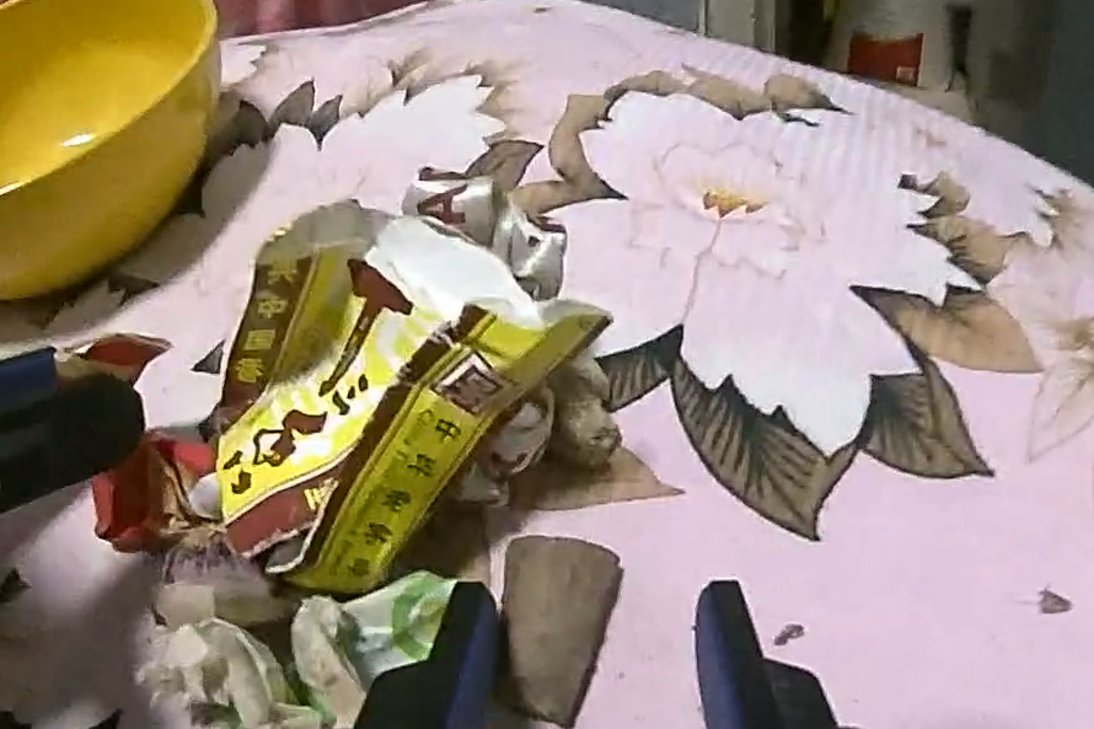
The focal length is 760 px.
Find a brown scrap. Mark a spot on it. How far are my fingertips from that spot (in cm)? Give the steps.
Where the fingertips would meet: at (595, 629), depth: about 12.9 cm
Brown scrap: at (564, 585), depth: about 12.5 cm
Ahead = object depth - fingertip depth = 12.5 - 12.9 = -0.4 cm
Right of the fingertips: about -0.5 cm
Down from the fingertips: about -0.9 cm
Total distance = sqrt(ahead^2 + right^2 + down^2) = sqrt((-0.4)^2 + (-0.5)^2 + (-0.9)^2) = 1.1 cm
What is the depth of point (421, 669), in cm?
9.4
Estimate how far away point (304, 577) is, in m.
0.12
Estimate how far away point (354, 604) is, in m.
0.12
